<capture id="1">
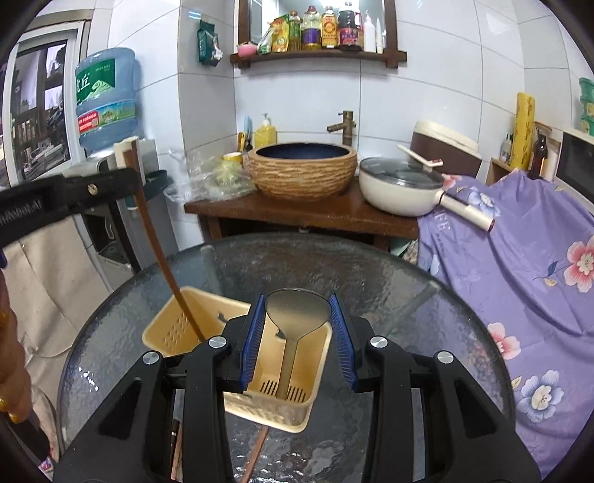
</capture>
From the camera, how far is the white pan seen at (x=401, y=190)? 562 millimeters
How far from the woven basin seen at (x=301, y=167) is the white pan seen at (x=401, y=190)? 286 millimeters
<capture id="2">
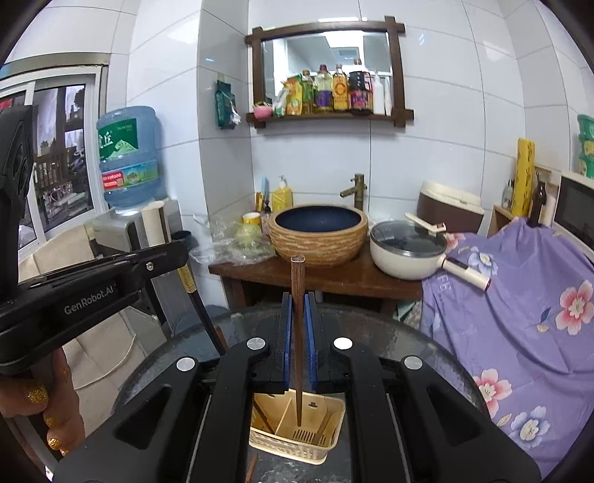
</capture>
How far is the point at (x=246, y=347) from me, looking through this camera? 76 millimeters
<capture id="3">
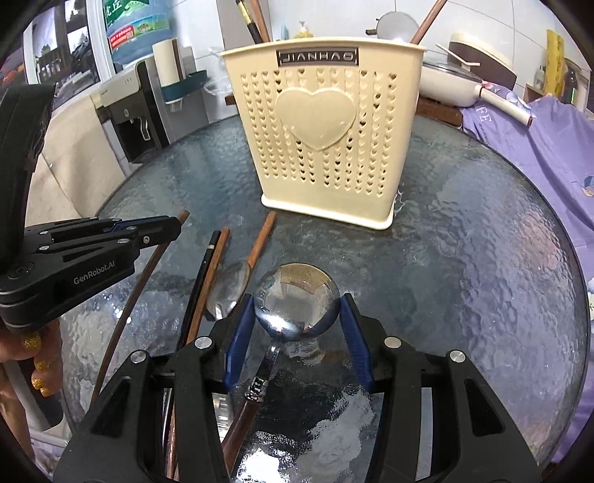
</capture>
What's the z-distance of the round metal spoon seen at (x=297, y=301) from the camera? 113 millimeters
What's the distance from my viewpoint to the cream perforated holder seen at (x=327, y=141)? 155 millimeters
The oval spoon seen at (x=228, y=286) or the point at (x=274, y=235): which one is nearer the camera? The oval spoon seen at (x=228, y=286)
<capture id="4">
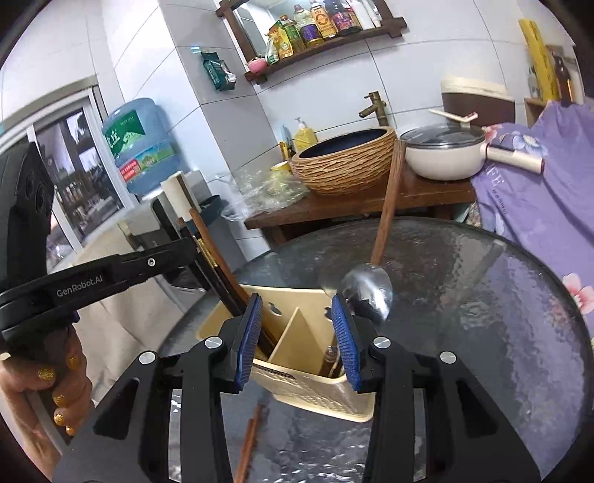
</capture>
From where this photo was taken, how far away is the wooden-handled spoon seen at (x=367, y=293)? 129 millimeters
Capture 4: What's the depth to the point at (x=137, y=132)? 634 millimeters
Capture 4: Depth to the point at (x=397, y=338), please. 265 millimeters
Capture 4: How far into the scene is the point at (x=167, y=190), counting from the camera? 685 millimeters
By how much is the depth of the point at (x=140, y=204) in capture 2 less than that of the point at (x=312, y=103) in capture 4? 194 millimeters
